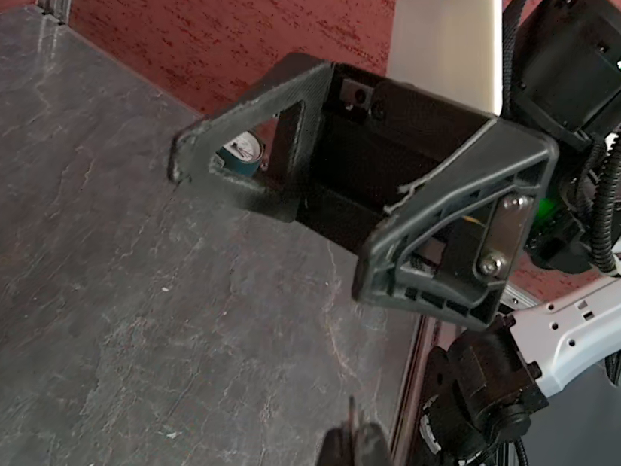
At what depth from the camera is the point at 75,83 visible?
69.7cm

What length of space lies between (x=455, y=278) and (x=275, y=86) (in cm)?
8.9

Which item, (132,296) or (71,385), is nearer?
(71,385)

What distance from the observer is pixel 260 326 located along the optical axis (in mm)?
568

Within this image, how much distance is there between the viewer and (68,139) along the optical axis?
2.062 ft

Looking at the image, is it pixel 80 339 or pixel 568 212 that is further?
pixel 80 339

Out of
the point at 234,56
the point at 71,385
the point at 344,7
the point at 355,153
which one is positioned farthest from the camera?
the point at 234,56

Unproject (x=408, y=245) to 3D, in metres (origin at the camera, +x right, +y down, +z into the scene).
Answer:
(0.026, 0.002, 0.133)

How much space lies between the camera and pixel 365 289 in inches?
4.98

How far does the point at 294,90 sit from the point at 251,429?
1.225ft

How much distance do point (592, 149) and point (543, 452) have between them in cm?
47.2

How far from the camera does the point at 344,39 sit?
70.0 centimetres

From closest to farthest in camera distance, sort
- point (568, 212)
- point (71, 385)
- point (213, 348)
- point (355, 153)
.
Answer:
point (355, 153) → point (568, 212) → point (71, 385) → point (213, 348)

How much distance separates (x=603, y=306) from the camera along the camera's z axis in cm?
43.6

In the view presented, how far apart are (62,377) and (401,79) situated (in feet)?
1.281

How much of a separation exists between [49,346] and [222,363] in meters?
0.150

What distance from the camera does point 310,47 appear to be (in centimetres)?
72.6

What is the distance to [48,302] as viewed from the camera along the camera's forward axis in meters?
0.494

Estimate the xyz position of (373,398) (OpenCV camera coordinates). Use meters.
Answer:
(0.071, 0.162, 0.566)

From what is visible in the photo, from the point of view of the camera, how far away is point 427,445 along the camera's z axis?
20.82 inches

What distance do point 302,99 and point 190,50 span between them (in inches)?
26.45

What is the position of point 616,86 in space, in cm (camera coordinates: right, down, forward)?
(14.4, -6.4, 22.1)

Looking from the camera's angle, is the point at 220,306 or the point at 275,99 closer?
the point at 275,99
